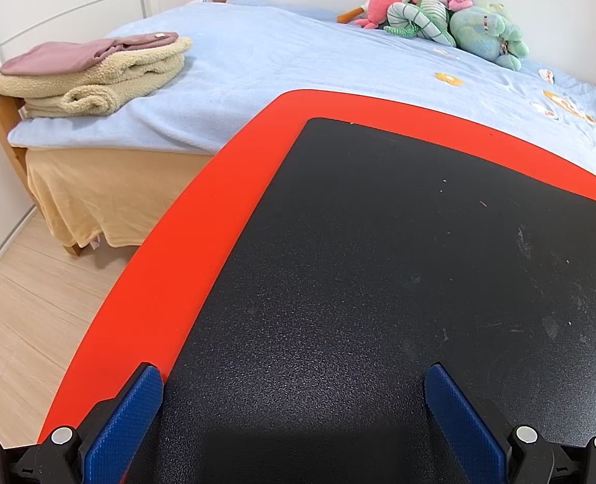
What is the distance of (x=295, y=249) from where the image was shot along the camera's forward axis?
15.0 cm

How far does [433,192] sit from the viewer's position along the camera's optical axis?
182 millimetres

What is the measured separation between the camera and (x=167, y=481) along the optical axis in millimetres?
80

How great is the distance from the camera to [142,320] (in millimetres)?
124

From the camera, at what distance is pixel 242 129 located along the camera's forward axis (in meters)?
0.23

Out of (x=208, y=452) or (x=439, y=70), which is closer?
(x=208, y=452)

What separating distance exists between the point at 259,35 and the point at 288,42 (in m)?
0.08

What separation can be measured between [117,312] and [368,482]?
0.13 meters

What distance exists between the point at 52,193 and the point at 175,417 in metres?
0.69

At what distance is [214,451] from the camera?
8.9 centimetres

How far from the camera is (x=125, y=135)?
1.266ft

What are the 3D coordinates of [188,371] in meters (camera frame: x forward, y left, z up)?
(0.109, 0.042, -0.049)

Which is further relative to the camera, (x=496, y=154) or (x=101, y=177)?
(x=101, y=177)

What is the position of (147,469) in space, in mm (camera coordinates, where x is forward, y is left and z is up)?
(82, 54, -79)

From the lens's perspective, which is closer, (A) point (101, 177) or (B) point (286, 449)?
(B) point (286, 449)

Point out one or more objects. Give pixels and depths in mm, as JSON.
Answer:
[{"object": "black table", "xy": [393, 266], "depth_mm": 143}, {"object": "bed", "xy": [316, 55], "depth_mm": 603}]

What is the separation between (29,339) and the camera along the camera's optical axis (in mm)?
591

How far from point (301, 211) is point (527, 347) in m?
0.13
